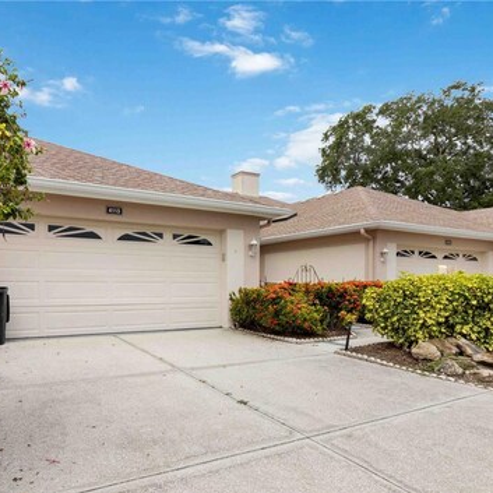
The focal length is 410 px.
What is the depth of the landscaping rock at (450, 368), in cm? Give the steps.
Endpoints: (439, 364), (464, 373)
Physical size ≈ 34.8 cm
Size in pixels = √((464 − 439)² + (373 − 364)²) = 27 px
Depth = focal length × physical size ÷ size in pixels = 410 × 34.8 ÷ 27 = 528.4 cm
